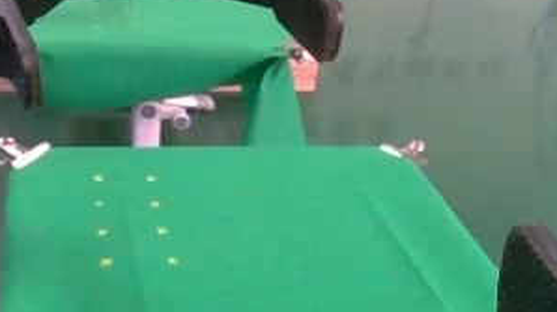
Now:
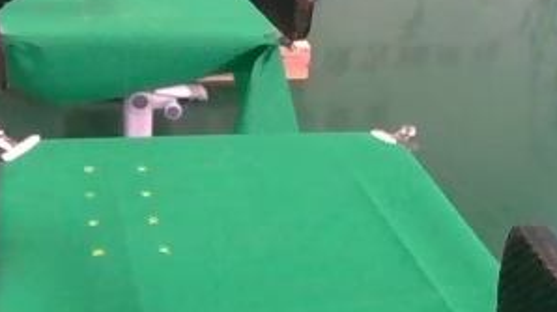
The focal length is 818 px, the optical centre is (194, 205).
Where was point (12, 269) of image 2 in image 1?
[20, 276]
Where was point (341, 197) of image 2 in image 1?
[348, 210]
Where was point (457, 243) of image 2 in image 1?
[464, 259]
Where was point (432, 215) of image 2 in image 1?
[439, 230]
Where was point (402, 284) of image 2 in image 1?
[409, 299]
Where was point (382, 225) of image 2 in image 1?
[389, 239]
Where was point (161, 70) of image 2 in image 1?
[170, 80]
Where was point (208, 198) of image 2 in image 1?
[216, 209]
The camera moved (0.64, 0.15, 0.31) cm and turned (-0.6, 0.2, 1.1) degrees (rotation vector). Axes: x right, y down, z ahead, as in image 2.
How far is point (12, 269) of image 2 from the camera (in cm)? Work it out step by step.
Same point in image 1: (20, 276)
Lens distortion: small
Without the rotation = (20, 276) rotated by (0.6, -0.2, -1.1) degrees = (18, 271)
Shift in x = 18 − 12 = 6 px, too small to triangulate
Depth ≈ 81.8 cm
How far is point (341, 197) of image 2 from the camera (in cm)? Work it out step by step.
Same point in image 1: (348, 210)
Lens distortion: small
Without the rotation = (348, 210) rotated by (0.6, -0.2, -1.1) degrees = (345, 199)
Shift in x = 345 − 341 = 4 px, too small to triangulate
Depth ≈ 96.3 cm
